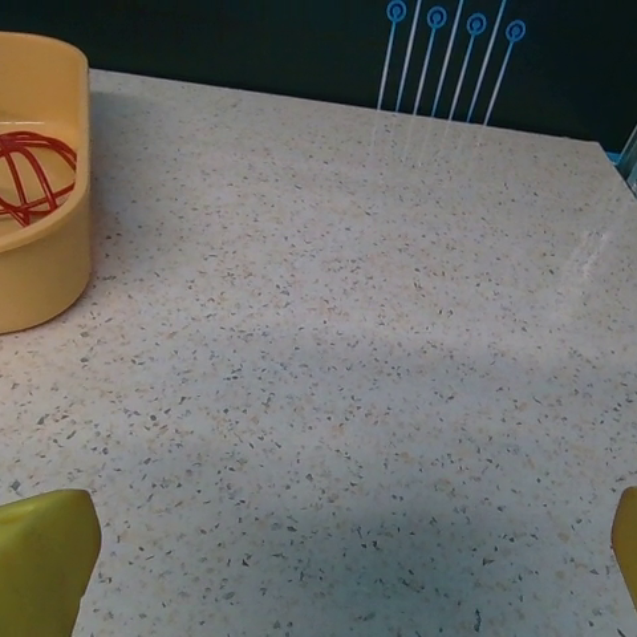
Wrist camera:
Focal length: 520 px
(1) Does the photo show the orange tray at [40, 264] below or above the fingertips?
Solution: above
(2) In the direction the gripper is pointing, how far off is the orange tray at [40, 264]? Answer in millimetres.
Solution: about 153 mm
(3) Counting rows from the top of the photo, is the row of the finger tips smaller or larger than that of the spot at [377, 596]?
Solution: smaller
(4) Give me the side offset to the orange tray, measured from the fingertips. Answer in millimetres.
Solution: left: 141 mm
